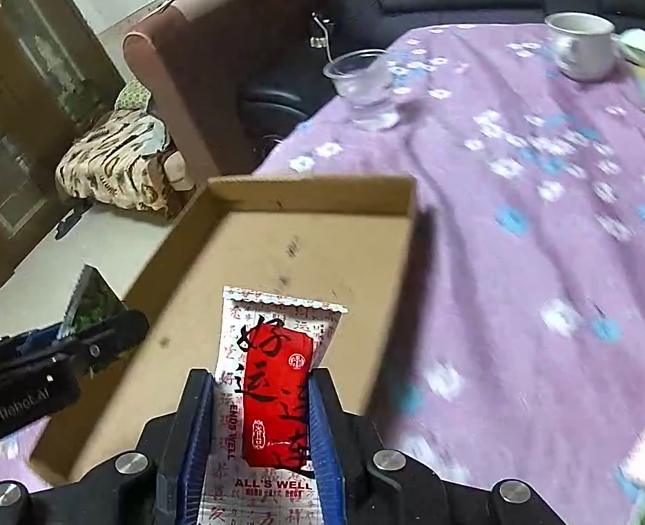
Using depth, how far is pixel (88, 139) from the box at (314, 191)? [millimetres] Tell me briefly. approx 2606 mm
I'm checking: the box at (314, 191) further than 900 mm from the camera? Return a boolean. false
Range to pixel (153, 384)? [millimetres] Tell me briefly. 293 mm.
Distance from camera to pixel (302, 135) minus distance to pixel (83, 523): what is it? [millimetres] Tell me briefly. Around 436 mm deeper.
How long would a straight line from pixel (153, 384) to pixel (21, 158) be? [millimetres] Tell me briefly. I get 2998 mm.
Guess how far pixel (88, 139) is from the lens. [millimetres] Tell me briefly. About 2369 mm.
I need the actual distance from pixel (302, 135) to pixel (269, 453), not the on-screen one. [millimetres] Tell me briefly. My estimate is 430 mm.
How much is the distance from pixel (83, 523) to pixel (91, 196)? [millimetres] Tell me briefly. Estimated: 2554 mm.
